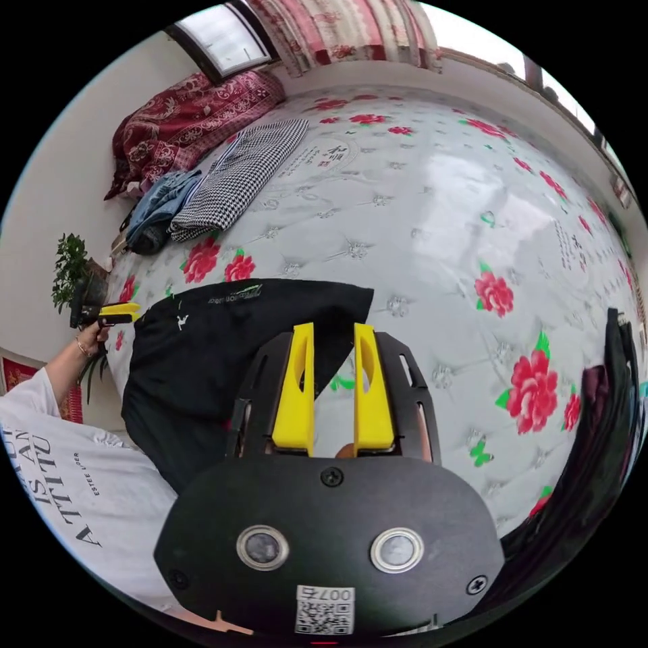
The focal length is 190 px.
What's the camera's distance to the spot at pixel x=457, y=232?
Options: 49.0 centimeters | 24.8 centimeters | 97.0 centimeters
24.8 centimeters
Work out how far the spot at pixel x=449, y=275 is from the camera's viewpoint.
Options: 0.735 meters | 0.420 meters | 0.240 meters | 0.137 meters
0.240 meters
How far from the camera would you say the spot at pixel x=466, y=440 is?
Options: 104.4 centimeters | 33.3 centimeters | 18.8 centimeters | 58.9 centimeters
18.8 centimeters
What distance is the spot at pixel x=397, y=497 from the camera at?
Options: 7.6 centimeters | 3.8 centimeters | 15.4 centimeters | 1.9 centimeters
3.8 centimeters
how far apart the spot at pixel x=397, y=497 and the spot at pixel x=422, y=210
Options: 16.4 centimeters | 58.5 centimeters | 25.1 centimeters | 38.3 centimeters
38.3 centimeters
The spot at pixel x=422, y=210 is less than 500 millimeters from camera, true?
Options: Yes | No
Yes
